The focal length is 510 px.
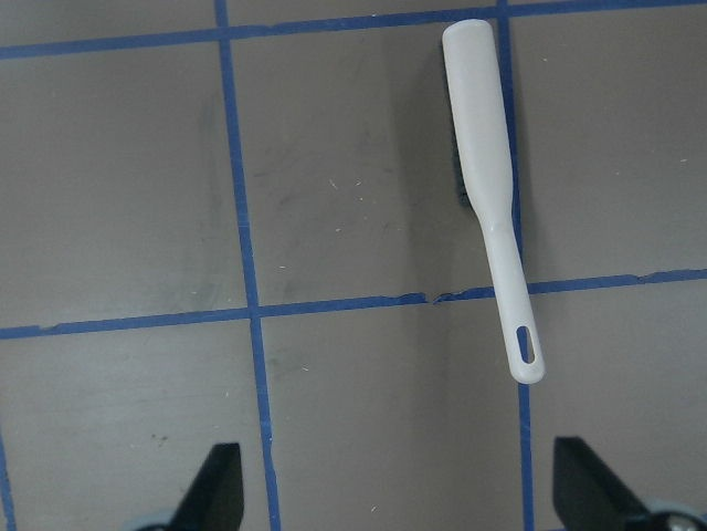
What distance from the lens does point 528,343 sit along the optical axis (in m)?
0.39

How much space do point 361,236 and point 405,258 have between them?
0.04 meters

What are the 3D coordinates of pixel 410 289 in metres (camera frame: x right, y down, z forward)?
(0.049, 0.019, 0.457)

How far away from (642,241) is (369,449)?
1.014ft

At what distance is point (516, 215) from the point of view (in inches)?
17.71

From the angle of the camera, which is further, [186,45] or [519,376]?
[186,45]

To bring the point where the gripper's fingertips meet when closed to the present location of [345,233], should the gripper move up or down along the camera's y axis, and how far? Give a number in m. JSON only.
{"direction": "up", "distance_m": 0.087}

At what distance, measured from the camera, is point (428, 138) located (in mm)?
441

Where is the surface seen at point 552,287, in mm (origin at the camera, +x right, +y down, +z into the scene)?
(177, 18, 459)

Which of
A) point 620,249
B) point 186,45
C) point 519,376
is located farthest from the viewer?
point 620,249

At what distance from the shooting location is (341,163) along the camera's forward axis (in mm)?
442

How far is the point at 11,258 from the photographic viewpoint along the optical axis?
445 millimetres

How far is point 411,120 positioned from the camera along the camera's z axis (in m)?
0.44

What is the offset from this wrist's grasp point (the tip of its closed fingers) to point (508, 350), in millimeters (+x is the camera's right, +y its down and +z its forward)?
(102, 4, 221)

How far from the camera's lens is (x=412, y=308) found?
0.46 meters

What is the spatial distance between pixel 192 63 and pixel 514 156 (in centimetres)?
28.4

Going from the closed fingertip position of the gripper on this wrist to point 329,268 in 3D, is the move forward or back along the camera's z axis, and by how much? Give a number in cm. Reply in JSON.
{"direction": "forward", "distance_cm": 29.2}

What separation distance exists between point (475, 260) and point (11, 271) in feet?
1.34

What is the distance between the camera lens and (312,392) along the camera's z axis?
0.47 m

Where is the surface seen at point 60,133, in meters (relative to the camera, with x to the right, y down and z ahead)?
(-0.250, -0.114, 0.434)

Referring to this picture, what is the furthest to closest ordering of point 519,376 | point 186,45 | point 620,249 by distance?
point 620,249, point 186,45, point 519,376

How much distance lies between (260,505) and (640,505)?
1.407 ft

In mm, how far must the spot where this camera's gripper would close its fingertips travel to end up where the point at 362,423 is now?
321

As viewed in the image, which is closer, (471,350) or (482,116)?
(482,116)

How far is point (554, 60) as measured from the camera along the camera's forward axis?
0.43 m

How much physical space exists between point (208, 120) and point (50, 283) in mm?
200
